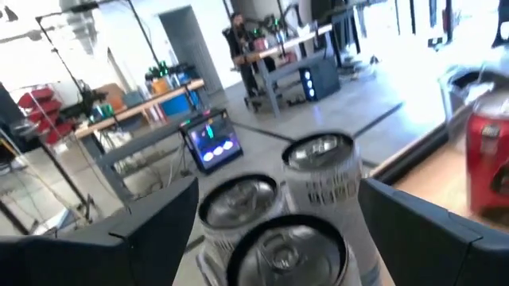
To bring the fingertips to the red can located at (488, 120), the gripper must move 19 centimeters to the right, 0 centimeters up and 12 centimeters forward.
Right now, the silver can located at (294, 253) is 3 centimeters from the gripper tips.
